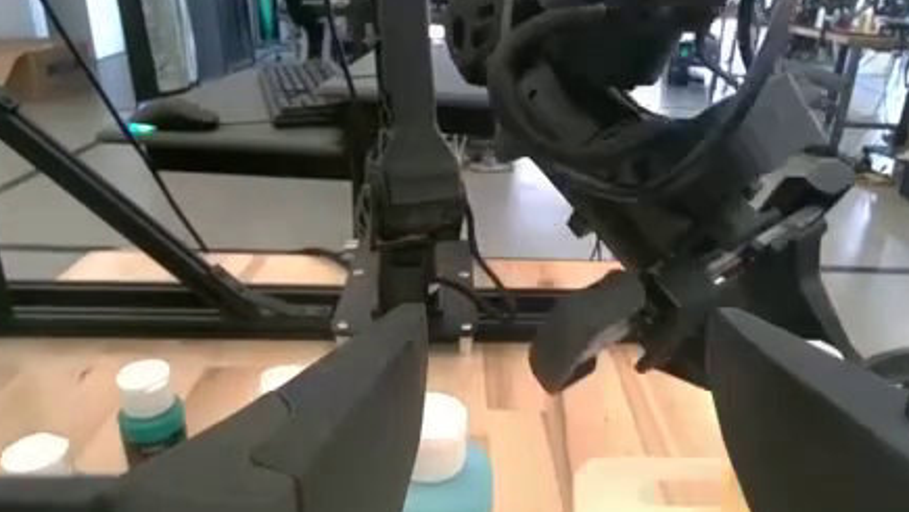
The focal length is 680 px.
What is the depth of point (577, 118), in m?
0.31
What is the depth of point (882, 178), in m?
4.12
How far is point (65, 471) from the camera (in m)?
0.32
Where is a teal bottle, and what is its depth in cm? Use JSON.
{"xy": [151, 419], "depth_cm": 37.3}
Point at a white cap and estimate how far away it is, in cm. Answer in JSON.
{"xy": [444, 439], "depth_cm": 24.8}
